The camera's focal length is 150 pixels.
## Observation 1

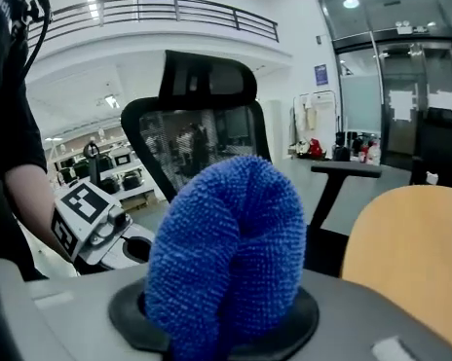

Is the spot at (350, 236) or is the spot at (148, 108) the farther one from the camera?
the spot at (148, 108)
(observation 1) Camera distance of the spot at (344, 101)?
255 centimetres
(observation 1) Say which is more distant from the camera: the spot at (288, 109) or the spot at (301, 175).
the spot at (288, 109)
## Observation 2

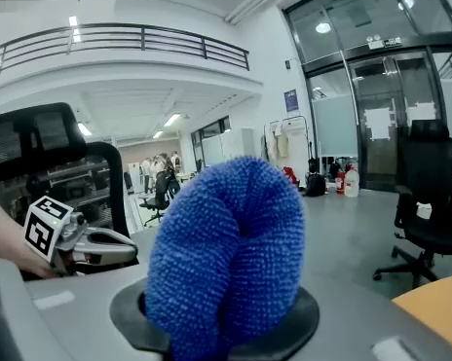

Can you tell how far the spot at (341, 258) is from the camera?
102 centimetres
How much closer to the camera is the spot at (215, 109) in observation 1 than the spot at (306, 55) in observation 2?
203 centimetres
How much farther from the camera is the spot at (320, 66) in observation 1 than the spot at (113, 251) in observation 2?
223 centimetres
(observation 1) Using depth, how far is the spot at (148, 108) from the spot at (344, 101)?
390 centimetres
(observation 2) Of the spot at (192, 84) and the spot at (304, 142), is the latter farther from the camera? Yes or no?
yes
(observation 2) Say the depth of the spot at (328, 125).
259 centimetres
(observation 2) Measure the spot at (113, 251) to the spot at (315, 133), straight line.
358 centimetres
